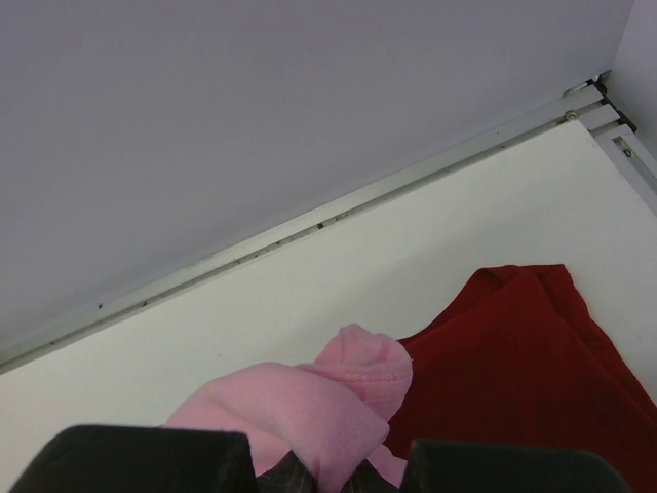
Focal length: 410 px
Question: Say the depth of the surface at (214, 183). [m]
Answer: It's 0.452 m away.

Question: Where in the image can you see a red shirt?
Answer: (513, 359)

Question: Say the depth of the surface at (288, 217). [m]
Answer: 0.421 m or so.

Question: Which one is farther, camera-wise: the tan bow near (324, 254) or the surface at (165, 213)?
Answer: This photo doesn't show any tan bow.

